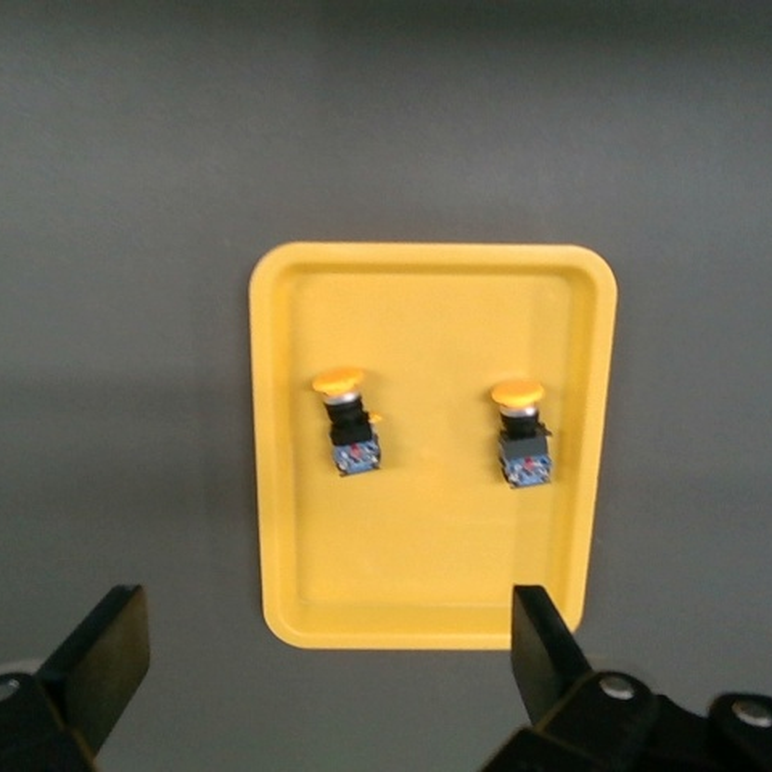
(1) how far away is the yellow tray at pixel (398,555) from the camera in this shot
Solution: 53.7 centimeters
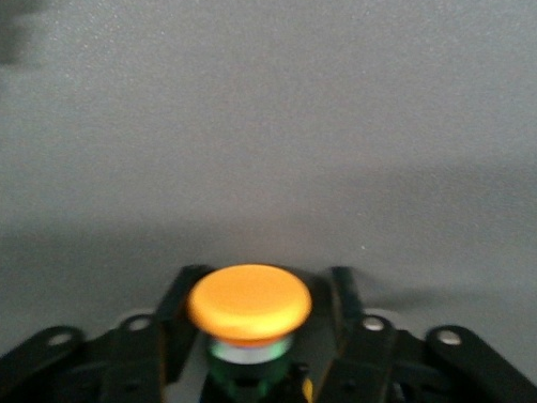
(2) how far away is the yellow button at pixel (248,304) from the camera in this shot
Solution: 13.0 centimeters
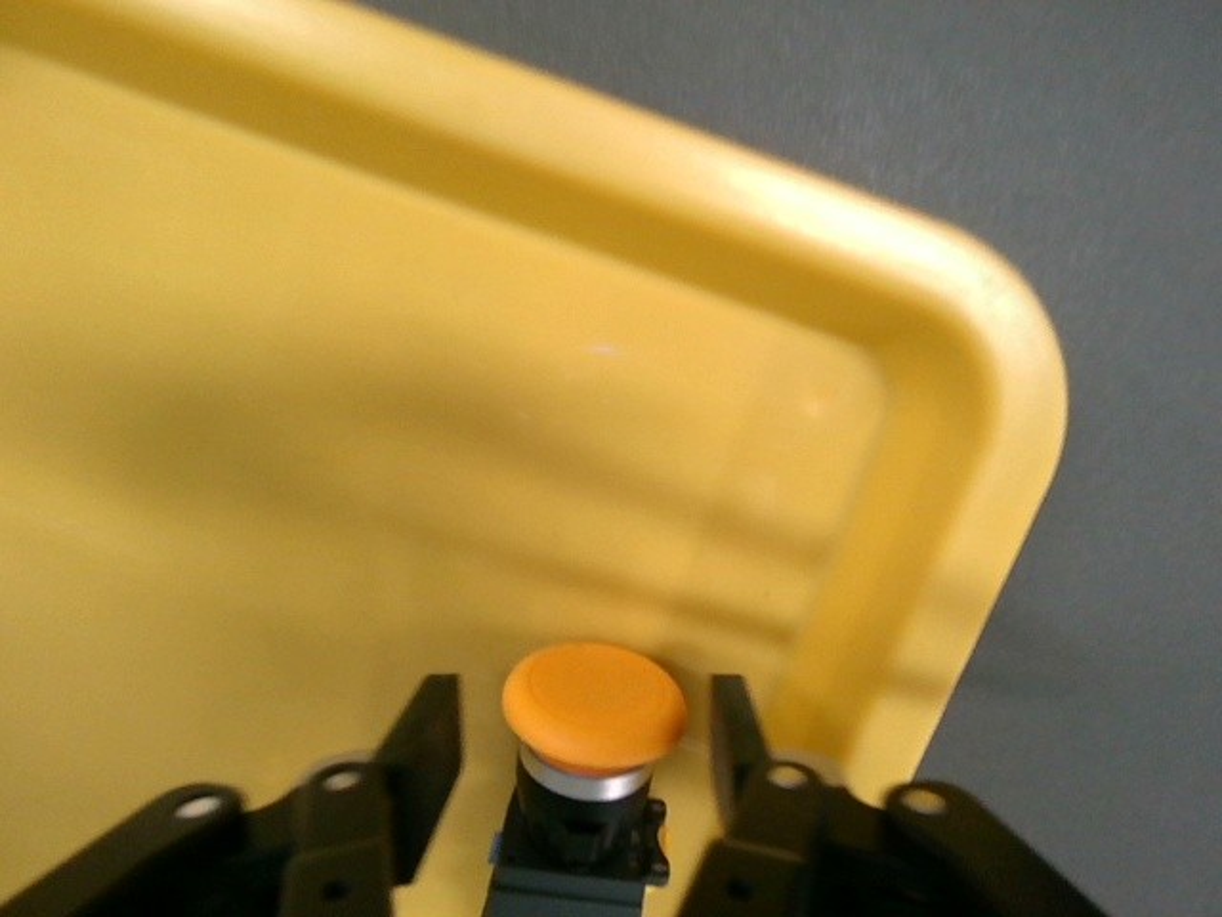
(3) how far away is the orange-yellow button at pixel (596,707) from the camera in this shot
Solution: 14.9 centimeters
